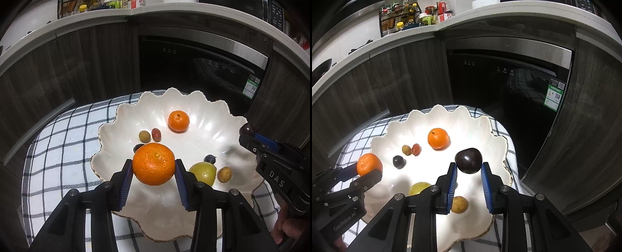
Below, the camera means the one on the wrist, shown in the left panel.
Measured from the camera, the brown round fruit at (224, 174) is 166mm away.
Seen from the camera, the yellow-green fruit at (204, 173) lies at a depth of 147mm.
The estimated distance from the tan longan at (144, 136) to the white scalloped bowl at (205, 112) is 147mm.
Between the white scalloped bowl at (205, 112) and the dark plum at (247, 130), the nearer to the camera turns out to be the dark plum.
